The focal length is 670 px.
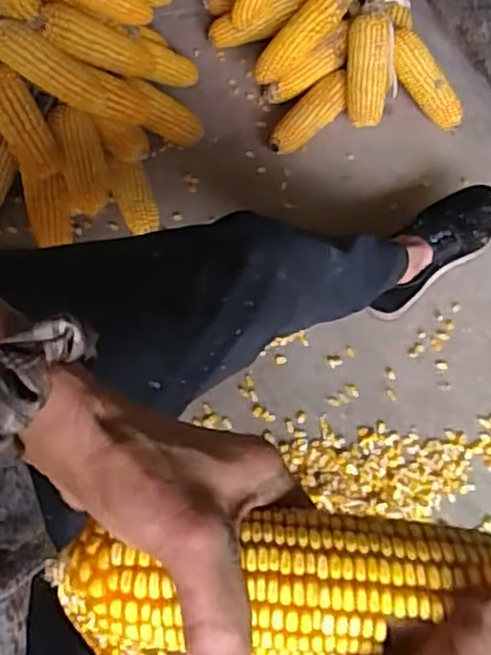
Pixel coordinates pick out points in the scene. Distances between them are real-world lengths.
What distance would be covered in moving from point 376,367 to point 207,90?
509 mm

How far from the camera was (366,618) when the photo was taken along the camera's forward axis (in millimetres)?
284

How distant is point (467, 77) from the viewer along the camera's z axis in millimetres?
1122

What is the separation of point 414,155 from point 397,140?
4.0 centimetres

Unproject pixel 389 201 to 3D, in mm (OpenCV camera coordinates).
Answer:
(214, -195, 1005)

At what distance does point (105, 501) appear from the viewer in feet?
0.89

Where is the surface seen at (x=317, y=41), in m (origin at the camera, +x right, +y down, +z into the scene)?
(0.112, -0.445, 0.984)

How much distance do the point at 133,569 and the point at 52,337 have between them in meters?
0.10

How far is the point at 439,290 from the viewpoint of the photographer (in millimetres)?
952

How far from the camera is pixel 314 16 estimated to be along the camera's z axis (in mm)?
966

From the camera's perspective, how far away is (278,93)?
3.332 ft

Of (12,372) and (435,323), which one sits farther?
(435,323)

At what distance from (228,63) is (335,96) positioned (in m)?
0.20

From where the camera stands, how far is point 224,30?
1.03 meters

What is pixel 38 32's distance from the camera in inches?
28.79

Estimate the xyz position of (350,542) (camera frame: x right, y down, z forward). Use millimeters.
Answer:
(40, 81, 292)

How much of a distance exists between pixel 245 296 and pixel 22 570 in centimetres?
25.3

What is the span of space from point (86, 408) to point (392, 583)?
0.14 m

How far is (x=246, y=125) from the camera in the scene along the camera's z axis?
1.03m
